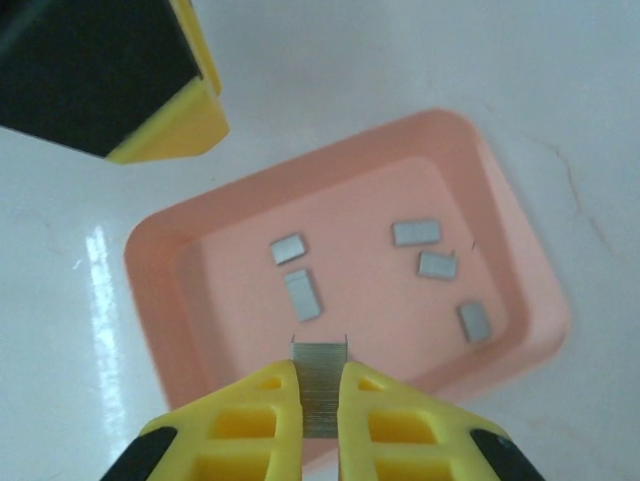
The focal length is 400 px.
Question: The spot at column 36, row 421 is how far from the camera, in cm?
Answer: ~20.3 cm

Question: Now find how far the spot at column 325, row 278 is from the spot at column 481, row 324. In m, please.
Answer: ~0.088 m

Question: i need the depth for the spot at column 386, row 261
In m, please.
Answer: ~0.225 m

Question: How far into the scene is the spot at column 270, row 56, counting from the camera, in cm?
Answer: ~24.7 cm

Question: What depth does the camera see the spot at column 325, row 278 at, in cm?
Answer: ~22.2 cm

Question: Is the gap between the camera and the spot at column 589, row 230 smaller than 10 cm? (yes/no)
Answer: no

